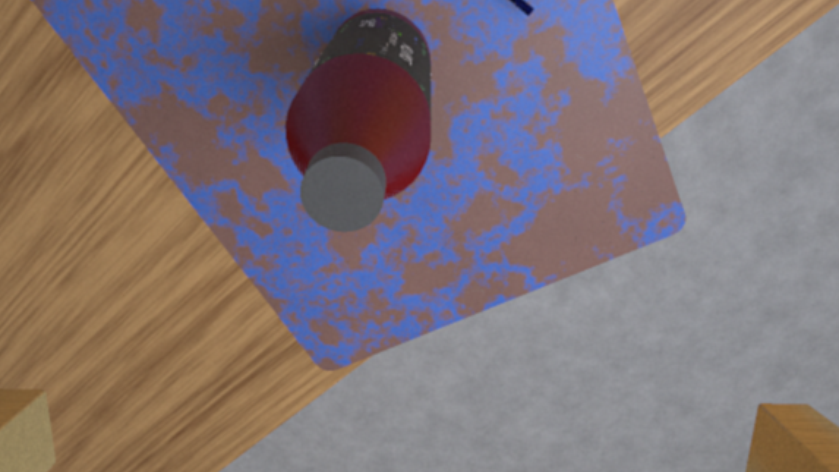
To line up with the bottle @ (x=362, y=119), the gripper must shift left.
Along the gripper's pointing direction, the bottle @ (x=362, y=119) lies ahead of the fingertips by 15.9 centimetres.
